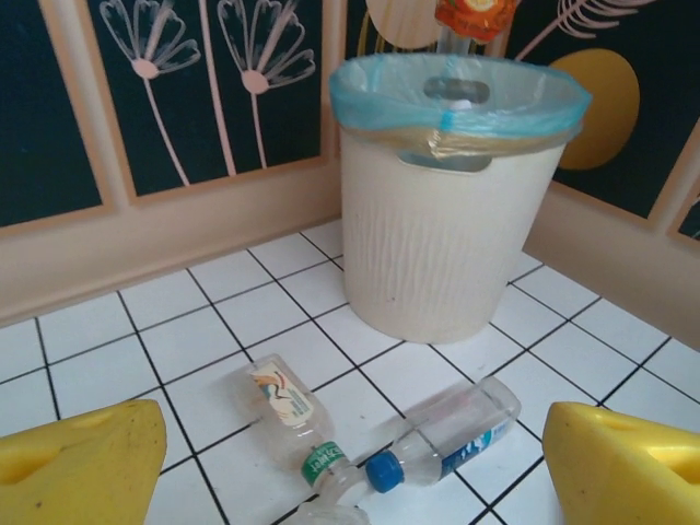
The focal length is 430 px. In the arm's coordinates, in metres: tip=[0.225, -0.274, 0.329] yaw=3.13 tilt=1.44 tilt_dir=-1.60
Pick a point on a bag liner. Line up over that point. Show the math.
Bag liner: at (361, 93)
Spot straight below the gripper: below the image
Gap right in the image ≈ 0.012 m
Gap up in the image ≈ 0.361 m
Image right, in the arm's axes = (cos(yaw), sin(yaw)) = (cos(3.13), sin(3.13)) = (-1.000, 0.012)
Image up, in the arm's axes = (-sin(yaw), cos(yaw)) = (-0.012, -1.000)
Move = gap right × image right + gap up × image up = 0.012 × (-1.000, 0.012) + 0.361 × (-0.012, -1.000) = (-0.016, -0.361) m
Goal = tip + move = (0.225, -0.274) + (-0.016, -0.361) = (0.209, -0.635) m
Distance to move = √((-0.016)² + (-0.361)²) = 0.361 m
Lined up already (within 0.02 m)? 0.361 ≥ 0.02, so no
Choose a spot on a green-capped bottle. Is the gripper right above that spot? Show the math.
Green-capped bottle: at (287, 405)
Spot straight below the gripper: below the image
Gap right in the image ≈ -0.040 m
Gap up in the image ≈ 0.202 m
Image right, in the arm's axes = (cos(yaw), sin(yaw)) = (cos(3.13), sin(3.13)) = (-1.000, 0.012)
Image up, in the arm's axes = (-sin(yaw), cos(yaw)) = (-0.012, -1.000)
Move = gap right × image right + gap up × image up = -0.040 × (-1.000, 0.012) + 0.202 × (-0.012, -1.000) = (0.038, -0.202) m
Goal = tip + move = (0.225, -0.274) + (0.038, -0.202) = (0.263, -0.476) m
Distance to move = √(0.038² + (-0.202)²) = 0.206 m
Lined up (within 0.02 m)? 0.206 ≥ 0.02, so no
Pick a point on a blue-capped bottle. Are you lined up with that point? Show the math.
Blue-capped bottle: at (448, 432)
Spot straight below the gripper: below the image
Gap right in the image ≈ 0.119 m
Gap up in the image ≈ 0.201 m
Image right, in the arm's axes = (cos(yaw), sin(yaw)) = (cos(3.13), sin(3.13)) = (-1.000, 0.012)
Image up, in the arm's axes = (-sin(yaw), cos(yaw)) = (-0.012, -1.000)
Move = gap right × image right + gap up × image up = 0.119 × (-1.000, 0.012) + 0.201 × (-0.012, -1.000) = (-0.121, -0.200) m
Goal = tip + move = (0.225, -0.274) + (-0.121, -0.200) = (0.104, -0.474) m
Distance to move = √((-0.121)² + (-0.200)²) = 0.234 m
Lined up (within 0.02 m)? 0.234 ≥ 0.02, so no
